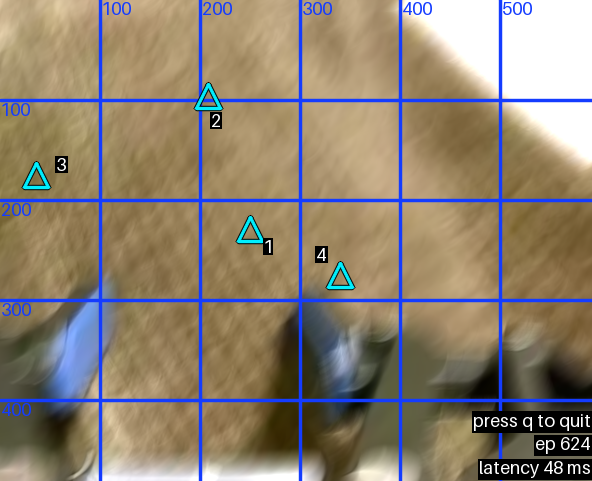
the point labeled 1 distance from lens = 0.189 metres
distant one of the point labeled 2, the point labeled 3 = the point labeled 2
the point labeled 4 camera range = 0.184 metres
